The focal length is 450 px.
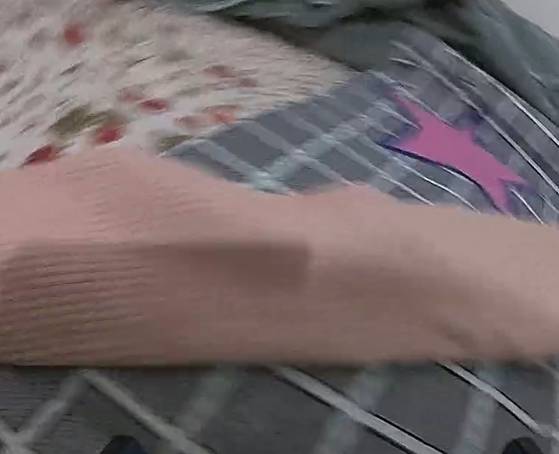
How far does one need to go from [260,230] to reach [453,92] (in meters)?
0.33

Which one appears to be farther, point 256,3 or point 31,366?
point 256,3

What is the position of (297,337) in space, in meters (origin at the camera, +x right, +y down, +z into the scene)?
(0.006, 0.037, 0.148)

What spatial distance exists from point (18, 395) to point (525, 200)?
368mm

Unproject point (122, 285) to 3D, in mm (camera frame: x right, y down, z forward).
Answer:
(-50, 17, 138)

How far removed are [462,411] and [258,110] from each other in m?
0.21

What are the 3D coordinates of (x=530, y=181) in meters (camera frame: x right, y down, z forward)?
(0.242, -0.054, 0.394)

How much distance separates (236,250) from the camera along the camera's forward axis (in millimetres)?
154

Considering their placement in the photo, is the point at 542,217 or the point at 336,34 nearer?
the point at 542,217

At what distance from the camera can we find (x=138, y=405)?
129mm

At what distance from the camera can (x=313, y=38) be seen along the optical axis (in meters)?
0.48

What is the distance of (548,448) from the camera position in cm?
13.9

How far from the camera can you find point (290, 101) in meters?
0.31

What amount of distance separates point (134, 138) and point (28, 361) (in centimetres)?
11.8

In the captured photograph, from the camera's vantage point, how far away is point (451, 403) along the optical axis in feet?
0.48

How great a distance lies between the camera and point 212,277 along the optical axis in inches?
5.81

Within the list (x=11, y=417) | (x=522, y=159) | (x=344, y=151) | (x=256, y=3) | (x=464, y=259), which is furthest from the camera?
(x=256, y=3)

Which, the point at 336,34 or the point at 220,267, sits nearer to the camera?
the point at 220,267

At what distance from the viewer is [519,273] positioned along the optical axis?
219 mm

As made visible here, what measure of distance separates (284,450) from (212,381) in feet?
0.10

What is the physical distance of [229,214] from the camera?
16.7cm

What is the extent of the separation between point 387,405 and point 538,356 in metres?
0.09

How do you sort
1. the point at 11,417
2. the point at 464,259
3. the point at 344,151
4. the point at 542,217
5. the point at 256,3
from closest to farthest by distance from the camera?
the point at 11,417 → the point at 464,259 → the point at 344,151 → the point at 542,217 → the point at 256,3
